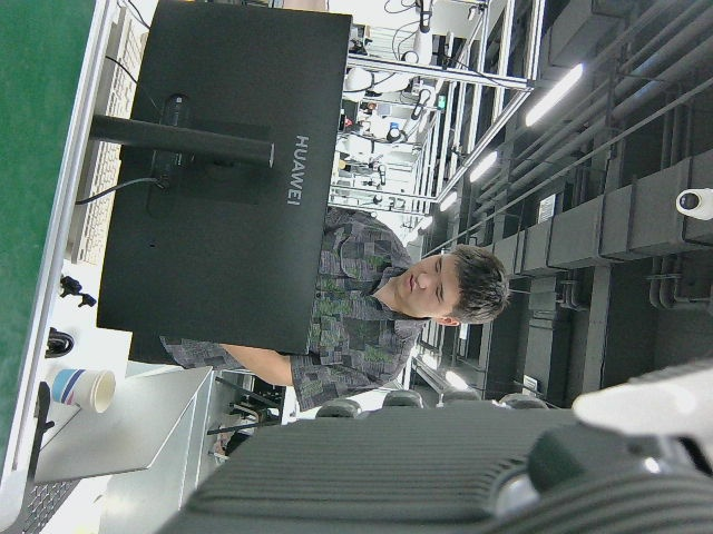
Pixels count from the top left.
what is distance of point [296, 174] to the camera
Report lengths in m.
The depth is 0.792 m.
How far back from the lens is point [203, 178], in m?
Roughly 0.795 m from the viewpoint.
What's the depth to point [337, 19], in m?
Roughly 0.804 m from the viewpoint.
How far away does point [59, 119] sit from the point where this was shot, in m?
About 0.326 m from the camera.
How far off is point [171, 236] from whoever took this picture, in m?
Approximately 0.790 m.
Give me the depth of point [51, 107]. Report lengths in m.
About 0.310 m from the camera.
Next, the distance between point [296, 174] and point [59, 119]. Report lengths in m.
It comes to 0.479 m.
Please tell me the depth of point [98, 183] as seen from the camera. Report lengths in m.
Close to 0.864 m.
